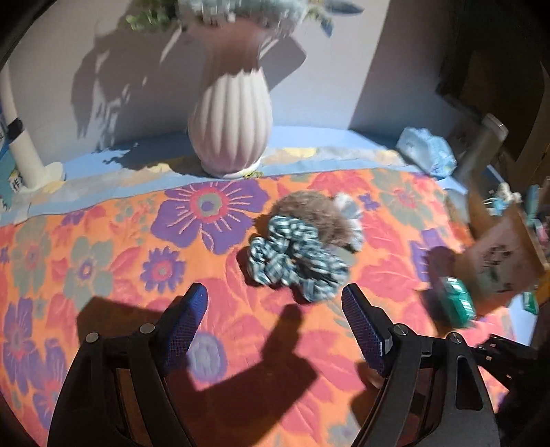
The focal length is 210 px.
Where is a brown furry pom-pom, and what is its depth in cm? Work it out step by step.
Pixel: (309, 217)
Edge pixels: (282, 197), (352, 233)
Size in the image = √((352 − 282)² + (233 − 197)²) = 79 px
True size ≈ 6.0 cm
Depth = focal length × true size / size in the image = 210 × 6.0 / 79 = 15.9 cm
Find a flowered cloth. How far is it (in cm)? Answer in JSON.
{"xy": [103, 261], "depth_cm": 14.3}
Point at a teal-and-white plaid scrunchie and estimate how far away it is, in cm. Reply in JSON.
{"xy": [296, 265], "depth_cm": 15.1}
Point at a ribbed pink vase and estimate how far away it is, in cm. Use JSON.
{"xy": [230, 127], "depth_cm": 17.3}
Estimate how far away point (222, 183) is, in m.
0.218
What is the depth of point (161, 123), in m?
0.273
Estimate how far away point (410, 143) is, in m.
0.309
